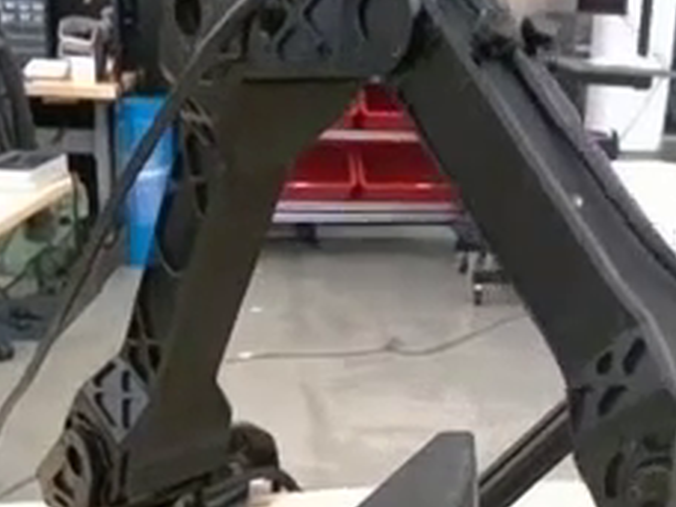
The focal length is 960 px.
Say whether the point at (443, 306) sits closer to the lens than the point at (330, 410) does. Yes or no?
no

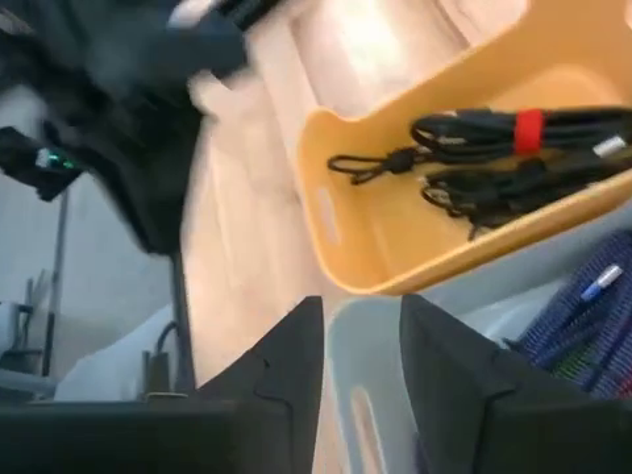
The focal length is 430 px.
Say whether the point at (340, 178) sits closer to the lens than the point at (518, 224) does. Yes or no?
no

